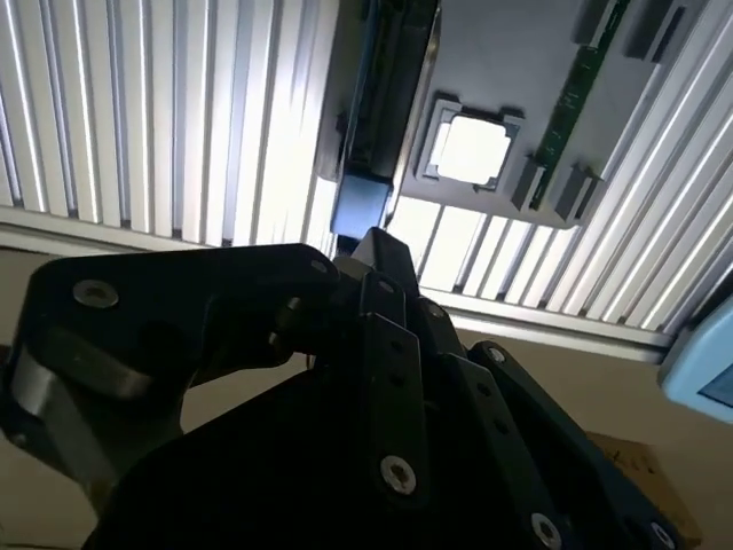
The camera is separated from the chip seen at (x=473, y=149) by 307 millimetres.
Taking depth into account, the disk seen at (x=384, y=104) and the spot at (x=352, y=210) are 42 millimetres apart.
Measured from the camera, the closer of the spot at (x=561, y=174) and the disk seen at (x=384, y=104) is the disk seen at (x=384, y=104).
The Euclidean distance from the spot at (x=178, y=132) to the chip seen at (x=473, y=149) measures 208 millimetres.
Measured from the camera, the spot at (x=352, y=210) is 183 millimetres away.
